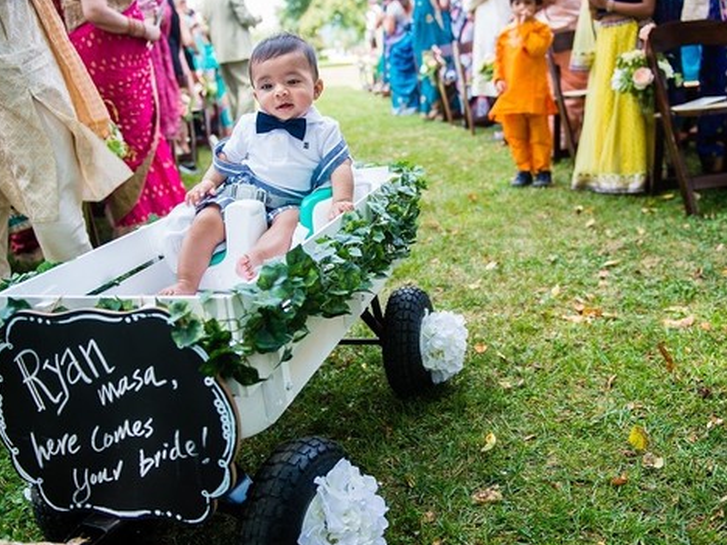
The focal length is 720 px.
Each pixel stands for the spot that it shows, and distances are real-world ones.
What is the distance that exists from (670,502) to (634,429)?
36cm

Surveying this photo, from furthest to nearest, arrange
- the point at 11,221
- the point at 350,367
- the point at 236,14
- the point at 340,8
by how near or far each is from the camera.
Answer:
the point at 340,8
the point at 236,14
the point at 11,221
the point at 350,367

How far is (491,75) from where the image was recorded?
7117mm

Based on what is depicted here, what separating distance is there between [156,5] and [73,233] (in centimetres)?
210

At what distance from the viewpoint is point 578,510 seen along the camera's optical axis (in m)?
2.08

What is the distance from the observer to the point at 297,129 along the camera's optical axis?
8.83 feet

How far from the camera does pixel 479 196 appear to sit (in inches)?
229

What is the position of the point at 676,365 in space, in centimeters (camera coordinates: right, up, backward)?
(121, -36, -280)

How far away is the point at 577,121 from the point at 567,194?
172cm

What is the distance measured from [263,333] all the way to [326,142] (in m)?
1.18

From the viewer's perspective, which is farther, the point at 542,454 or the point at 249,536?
the point at 542,454

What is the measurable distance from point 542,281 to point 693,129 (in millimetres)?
4402

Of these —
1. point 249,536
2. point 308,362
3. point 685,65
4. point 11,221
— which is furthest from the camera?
point 685,65

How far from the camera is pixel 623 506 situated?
208 centimetres

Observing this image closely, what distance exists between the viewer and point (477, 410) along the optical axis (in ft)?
8.77

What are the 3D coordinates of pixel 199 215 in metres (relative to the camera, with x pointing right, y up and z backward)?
(-0.57, 0.20, -2.51)

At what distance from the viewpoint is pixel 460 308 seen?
3648 mm

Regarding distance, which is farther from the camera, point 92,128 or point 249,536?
point 92,128

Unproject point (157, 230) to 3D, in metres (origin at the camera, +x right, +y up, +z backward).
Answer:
(-0.75, 0.15, -2.64)

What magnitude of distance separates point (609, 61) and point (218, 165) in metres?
3.58

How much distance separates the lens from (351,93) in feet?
63.8

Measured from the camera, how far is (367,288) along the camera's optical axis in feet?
7.02
